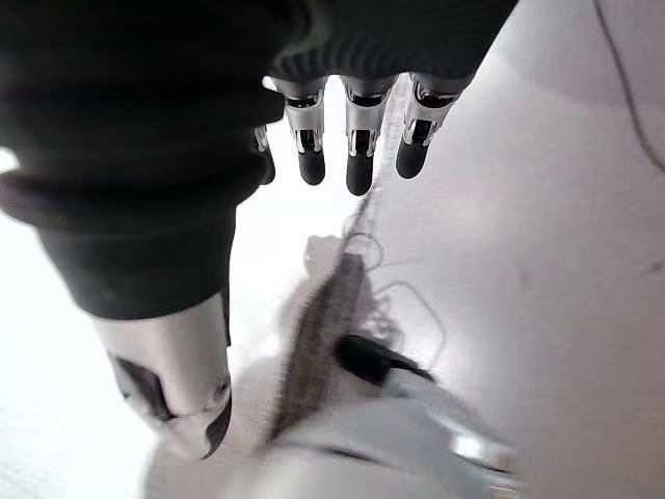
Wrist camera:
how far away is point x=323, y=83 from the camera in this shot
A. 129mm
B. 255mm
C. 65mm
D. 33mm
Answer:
A. 129mm
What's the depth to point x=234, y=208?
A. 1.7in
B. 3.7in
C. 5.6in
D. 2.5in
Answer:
D. 2.5in
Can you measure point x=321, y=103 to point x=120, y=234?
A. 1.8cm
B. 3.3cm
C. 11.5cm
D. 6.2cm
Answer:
C. 11.5cm
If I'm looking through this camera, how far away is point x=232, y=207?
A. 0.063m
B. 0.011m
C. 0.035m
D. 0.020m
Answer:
A. 0.063m
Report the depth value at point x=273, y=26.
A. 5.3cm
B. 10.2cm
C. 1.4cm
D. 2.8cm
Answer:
A. 5.3cm
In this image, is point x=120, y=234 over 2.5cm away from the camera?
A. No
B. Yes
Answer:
B. Yes
